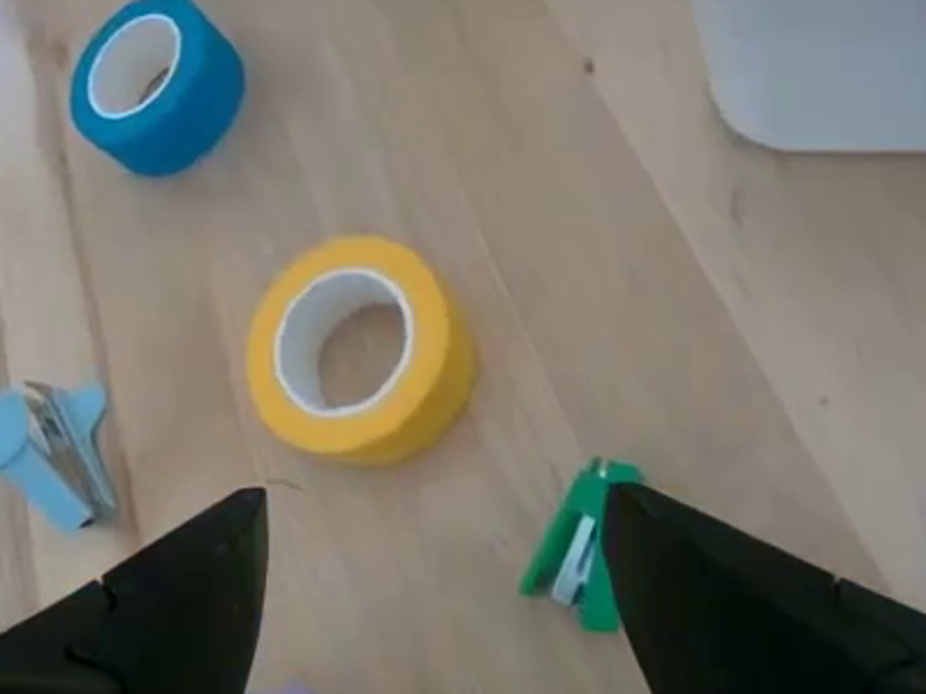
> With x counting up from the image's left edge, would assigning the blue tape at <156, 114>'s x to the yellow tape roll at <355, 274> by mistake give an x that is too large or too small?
Too small
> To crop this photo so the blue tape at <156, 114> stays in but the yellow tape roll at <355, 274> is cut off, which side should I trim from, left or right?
Right
